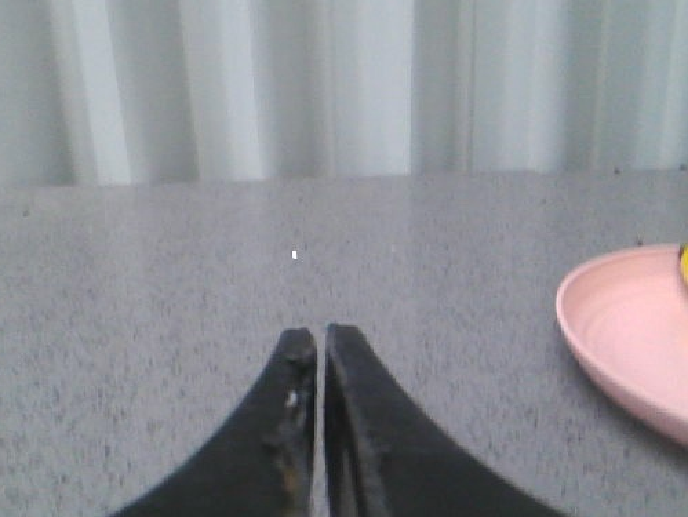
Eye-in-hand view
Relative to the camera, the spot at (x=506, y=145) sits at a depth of 71.2cm.
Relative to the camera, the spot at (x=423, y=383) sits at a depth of 34.6cm.
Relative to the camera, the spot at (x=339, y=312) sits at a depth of 41.9cm.
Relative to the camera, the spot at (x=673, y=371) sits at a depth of 34.7cm.
